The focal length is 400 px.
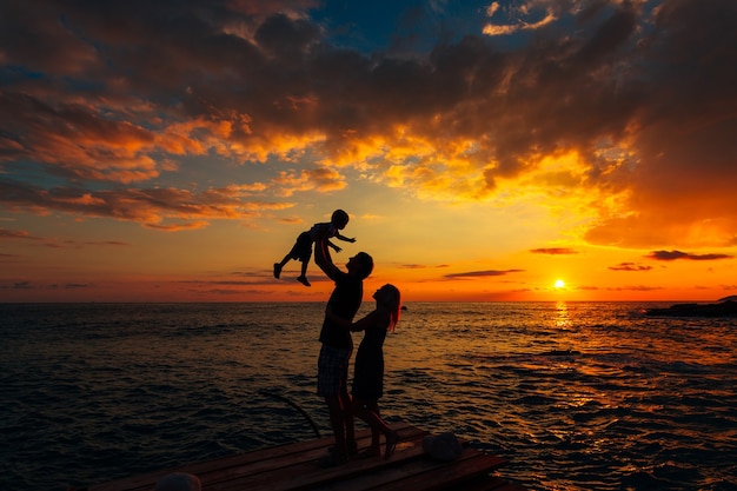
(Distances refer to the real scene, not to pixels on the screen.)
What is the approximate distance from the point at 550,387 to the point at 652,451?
8820mm

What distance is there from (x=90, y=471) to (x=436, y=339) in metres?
39.4

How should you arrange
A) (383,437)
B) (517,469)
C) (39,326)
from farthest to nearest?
(39,326) → (517,469) → (383,437)

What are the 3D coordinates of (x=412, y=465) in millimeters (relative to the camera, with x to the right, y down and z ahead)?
(637, 3178, 5828)

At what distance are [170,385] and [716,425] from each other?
924 inches

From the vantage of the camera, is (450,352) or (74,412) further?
(450,352)

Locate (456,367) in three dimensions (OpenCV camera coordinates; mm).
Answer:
(5658, 7899, 26047)

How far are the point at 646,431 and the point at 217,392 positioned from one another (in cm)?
1766

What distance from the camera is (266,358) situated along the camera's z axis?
3194 cm

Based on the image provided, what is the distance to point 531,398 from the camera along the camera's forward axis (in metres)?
17.3

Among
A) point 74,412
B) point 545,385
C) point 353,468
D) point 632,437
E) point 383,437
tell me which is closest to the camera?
point 353,468

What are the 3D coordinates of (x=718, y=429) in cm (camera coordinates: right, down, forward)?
(1111, 583, 1281)

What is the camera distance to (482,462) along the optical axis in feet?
19.9

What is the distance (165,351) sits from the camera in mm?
37031

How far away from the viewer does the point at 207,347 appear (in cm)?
3969

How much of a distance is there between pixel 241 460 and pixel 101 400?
16448 mm

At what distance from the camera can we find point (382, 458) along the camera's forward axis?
590 centimetres

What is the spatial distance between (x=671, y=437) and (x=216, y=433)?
46.5 ft

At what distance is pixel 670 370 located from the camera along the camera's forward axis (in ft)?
79.4

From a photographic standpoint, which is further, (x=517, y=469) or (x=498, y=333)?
(x=498, y=333)

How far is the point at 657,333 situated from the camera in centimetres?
5306

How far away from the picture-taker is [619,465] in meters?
10.0

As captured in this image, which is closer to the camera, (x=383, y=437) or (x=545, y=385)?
(x=383, y=437)
